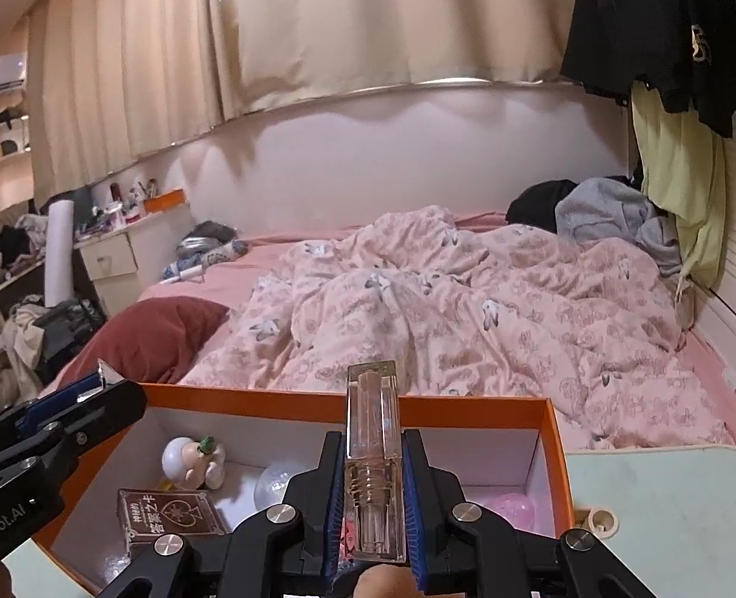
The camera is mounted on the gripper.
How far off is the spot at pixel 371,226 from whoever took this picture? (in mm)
1069 mm

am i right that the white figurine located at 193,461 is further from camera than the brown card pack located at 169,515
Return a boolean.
True

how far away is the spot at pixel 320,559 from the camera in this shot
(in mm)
59 mm

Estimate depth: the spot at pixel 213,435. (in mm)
201 mm

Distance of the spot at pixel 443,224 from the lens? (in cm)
98.3 cm

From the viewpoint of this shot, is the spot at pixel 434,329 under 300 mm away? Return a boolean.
False

